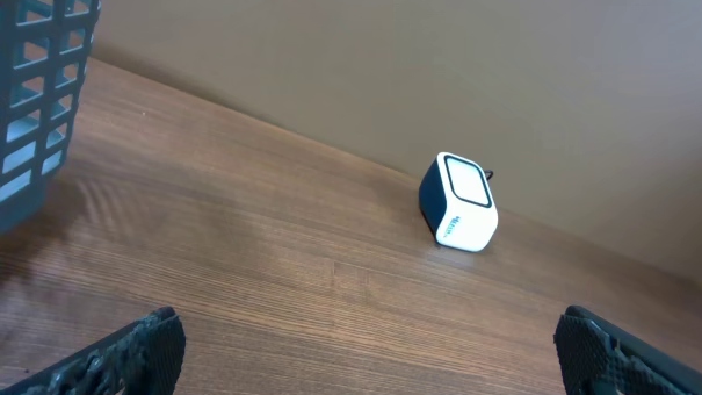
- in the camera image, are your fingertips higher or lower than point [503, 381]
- higher
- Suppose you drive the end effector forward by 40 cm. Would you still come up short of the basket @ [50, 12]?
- no
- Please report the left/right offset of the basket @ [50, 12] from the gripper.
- left 17.9 cm
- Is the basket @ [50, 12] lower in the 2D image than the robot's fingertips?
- no
